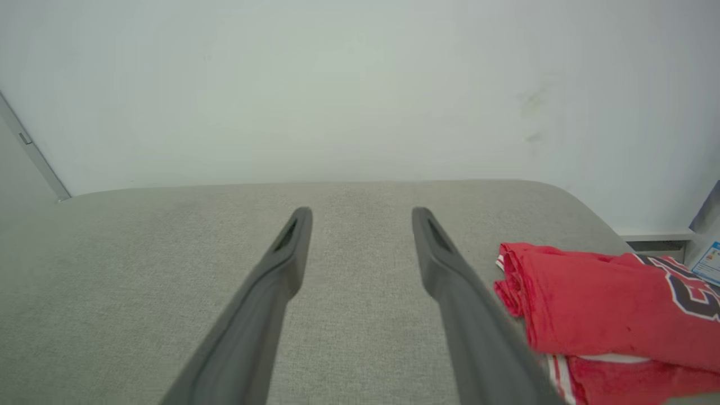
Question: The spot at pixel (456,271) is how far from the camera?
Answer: Close to 7.7 centimeters.

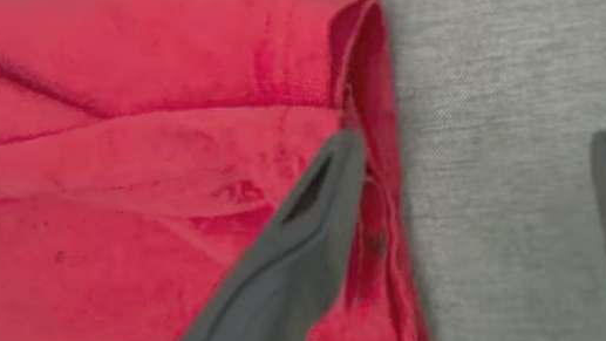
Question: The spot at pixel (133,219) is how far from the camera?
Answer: Close to 19.2 centimeters.

